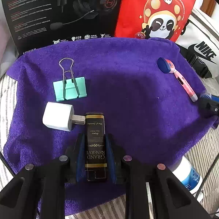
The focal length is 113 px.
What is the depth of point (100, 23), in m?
0.176
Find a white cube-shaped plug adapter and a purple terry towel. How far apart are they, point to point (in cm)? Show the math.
White cube-shaped plug adapter: at (57, 116), depth ≈ 10.9 cm
Purple terry towel: at (133, 94), depth ≈ 16.0 cm
Difference across the image ≈ 9.9 cm
Depth difference = 16.0 - 10.9 = 5.1 cm
Distance = sqrt(difference across the image^2 + depth difference^2) = sqrt(9.9^2 + 5.1^2) = 11.1 cm
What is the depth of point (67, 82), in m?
0.136
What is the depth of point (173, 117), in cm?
14.9
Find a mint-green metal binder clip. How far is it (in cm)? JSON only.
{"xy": [70, 89], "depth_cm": 14.0}
